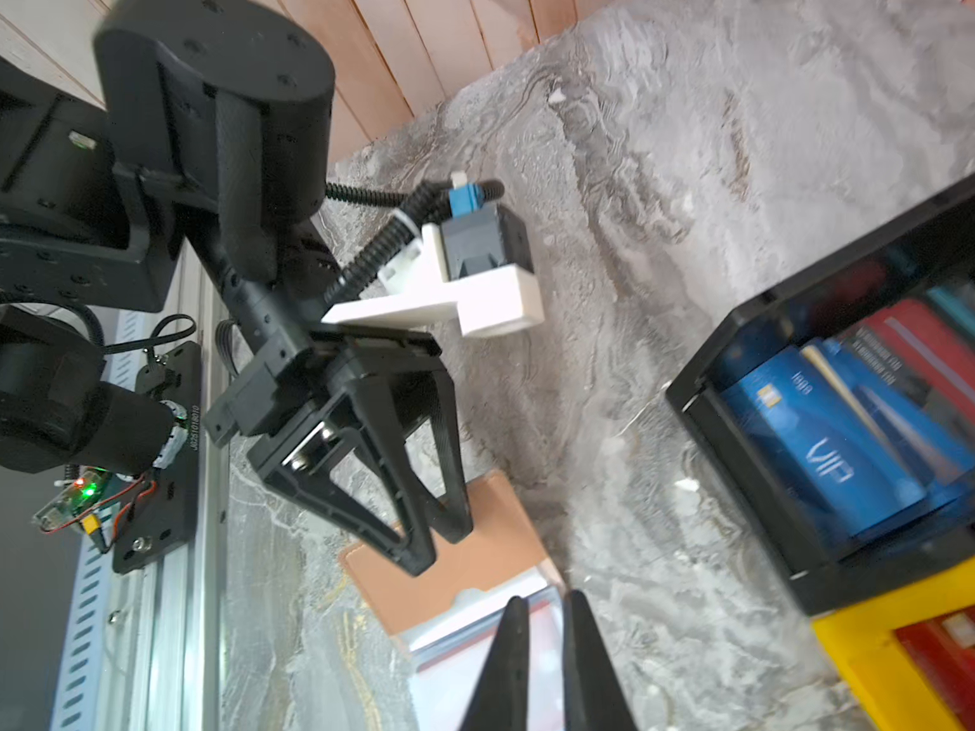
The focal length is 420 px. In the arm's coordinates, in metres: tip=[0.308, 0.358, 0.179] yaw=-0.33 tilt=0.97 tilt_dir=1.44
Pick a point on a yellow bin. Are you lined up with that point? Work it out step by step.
Yellow bin: at (886, 665)
Spot straight below the gripper: (624, 611)
Error right in the image ≈ 0.105 m
Error up in the image ≈ -0.019 m
Image right, in the arm's axes = (cos(yaw), sin(yaw)) = (cos(-0.33), sin(-0.33)) = (0.946, -0.324)
Image up, in the arm's axes = (-sin(yaw), cos(yaw)) = (0.324, 0.946)
Move = error right × image right + error up × image up = 0.105 × (0.946, -0.324) + (-0.019) × (0.324, 0.946) = (0.093, -0.052) m
Goal = tip + move = (0.308, 0.358) + (0.093, -0.052) = (0.401, 0.306) m
Distance to move = √(0.093² + (-0.052)²) = 0.107 m
Lined up (within 0.02 m)? 0.107 ≥ 0.02, so no
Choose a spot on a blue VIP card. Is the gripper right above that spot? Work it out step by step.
Blue VIP card: at (826, 454)
Spot straight below the gripper: (624, 611)
Error right in the image ≈ 0.114 m
Error up in the image ≈ 0.066 m
Image right, in the arm's axes = (cos(yaw), sin(yaw)) = (cos(-0.33), sin(-0.33)) = (0.946, -0.324)
Image up, in the arm's axes = (-sin(yaw), cos(yaw)) = (0.324, 0.946)
Move = error right × image right + error up × image up = 0.114 × (0.946, -0.324) + 0.066 × (0.324, 0.946) = (0.129, 0.025) m
Goal = tip + move = (0.308, 0.358) + (0.129, 0.025) = (0.437, 0.383) m
Distance to move = √(0.129² + 0.025²) = 0.131 m
Lined up (within 0.02 m)? 0.131 ≥ 0.02, so no
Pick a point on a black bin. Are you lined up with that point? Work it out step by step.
Black bin: at (706, 386)
Spot straight below the gripper: (624, 611)
Error right in the image ≈ 0.059 m
Error up in the image ≈ 0.099 m
Image right, in the arm's axes = (cos(yaw), sin(yaw)) = (cos(-0.33), sin(-0.33)) = (0.946, -0.324)
Image up, in the arm's axes = (-sin(yaw), cos(yaw)) = (0.324, 0.946)
Move = error right × image right + error up × image up = 0.059 × (0.946, -0.324) + 0.099 × (0.324, 0.946) = (0.088, 0.075) m
Goal = tip + move = (0.308, 0.358) + (0.088, 0.075) = (0.396, 0.433) m
Distance to move = √(0.088² + 0.075²) = 0.116 m
Lined up (within 0.02 m)? 0.116 ≥ 0.02, so no
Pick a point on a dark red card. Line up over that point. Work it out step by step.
Dark red card: at (963, 376)
Spot straight below the gripper: (624, 611)
Error right in the image ≈ 0.185 m
Error up in the image ≈ 0.098 m
Image right, in the arm's axes = (cos(yaw), sin(yaw)) = (cos(-0.33), sin(-0.33)) = (0.946, -0.324)
Image up, in the arm's axes = (-sin(yaw), cos(yaw)) = (0.324, 0.946)
Move = error right × image right + error up × image up = 0.185 × (0.946, -0.324) + 0.098 × (0.324, 0.946) = (0.207, 0.033) m
Goal = tip + move = (0.308, 0.358) + (0.207, 0.033) = (0.515, 0.391) m
Distance to move = √(0.207² + 0.033²) = 0.210 m
Already lined up (within 0.02 m)? 0.210 ≥ 0.02, so no
